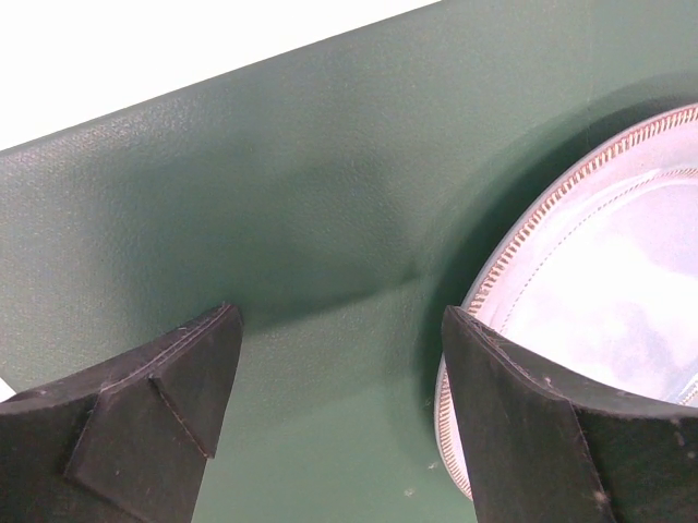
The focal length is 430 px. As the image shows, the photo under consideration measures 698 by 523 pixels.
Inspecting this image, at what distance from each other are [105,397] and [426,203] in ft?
0.380

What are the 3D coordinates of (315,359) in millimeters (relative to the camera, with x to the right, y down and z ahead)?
(-15, 36, 165)

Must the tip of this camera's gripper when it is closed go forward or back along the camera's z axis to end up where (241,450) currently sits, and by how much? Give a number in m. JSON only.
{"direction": "forward", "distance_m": 0.022}

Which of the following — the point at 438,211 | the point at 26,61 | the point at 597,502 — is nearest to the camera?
the point at 597,502

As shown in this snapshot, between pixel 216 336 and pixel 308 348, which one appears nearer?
pixel 216 336

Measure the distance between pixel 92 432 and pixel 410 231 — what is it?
0.115 metres

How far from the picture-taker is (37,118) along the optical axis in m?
0.110

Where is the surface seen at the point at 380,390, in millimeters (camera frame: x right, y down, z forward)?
(11, 53, 182)

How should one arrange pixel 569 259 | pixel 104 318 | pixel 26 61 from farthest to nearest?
1. pixel 569 259
2. pixel 104 318
3. pixel 26 61

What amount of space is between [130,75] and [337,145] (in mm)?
60

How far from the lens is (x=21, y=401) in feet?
0.208

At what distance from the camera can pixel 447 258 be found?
166 millimetres

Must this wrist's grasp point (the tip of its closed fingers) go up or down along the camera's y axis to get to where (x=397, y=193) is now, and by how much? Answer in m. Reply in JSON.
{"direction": "up", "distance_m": 0.041}

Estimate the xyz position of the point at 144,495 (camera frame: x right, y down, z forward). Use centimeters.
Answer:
(-4.1, 4.5, 8.2)

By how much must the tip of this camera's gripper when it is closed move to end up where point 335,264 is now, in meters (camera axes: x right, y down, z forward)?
(-0.002, -0.017, 0.002)

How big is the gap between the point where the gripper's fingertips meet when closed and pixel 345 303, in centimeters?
1.0

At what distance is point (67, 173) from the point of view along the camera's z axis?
11.6 cm

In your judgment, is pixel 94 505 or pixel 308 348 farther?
pixel 308 348

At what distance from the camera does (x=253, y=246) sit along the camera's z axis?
0.140m

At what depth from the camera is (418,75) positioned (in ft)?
0.441

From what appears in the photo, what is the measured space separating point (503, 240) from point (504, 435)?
0.293 ft

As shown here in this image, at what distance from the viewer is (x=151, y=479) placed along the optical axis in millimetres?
84

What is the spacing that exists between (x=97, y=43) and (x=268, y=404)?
13.0 cm

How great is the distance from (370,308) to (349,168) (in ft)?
0.179

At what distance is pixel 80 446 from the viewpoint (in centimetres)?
6.3

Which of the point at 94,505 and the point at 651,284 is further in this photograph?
the point at 651,284

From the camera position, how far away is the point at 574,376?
8.5 centimetres
